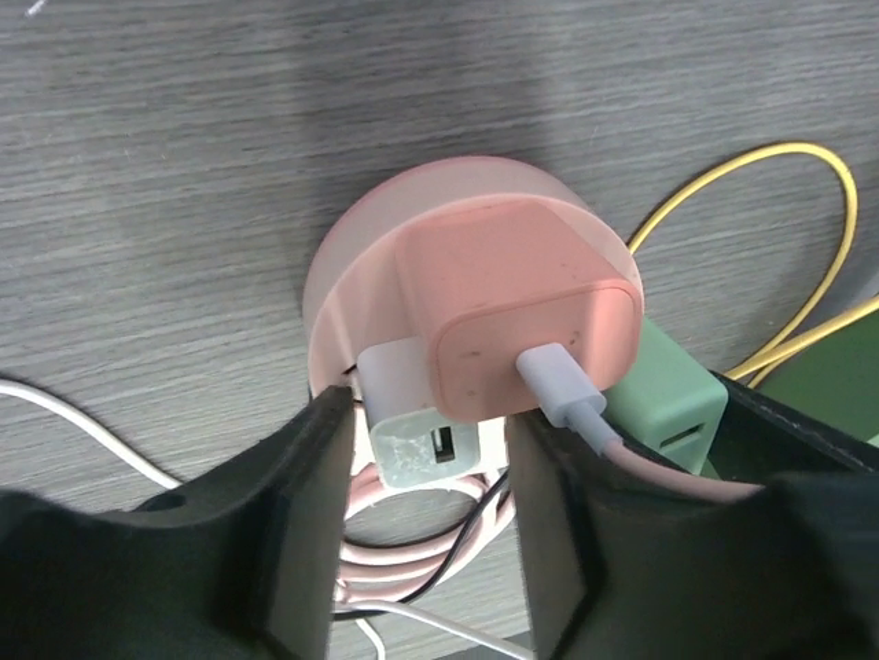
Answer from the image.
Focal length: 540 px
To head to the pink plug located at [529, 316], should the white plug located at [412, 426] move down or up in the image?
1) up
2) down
1
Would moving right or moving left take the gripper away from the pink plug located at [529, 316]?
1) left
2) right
1
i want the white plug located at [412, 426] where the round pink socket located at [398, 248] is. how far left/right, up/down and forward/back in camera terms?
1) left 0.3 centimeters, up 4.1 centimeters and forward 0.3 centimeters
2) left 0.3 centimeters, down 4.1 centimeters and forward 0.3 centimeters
1
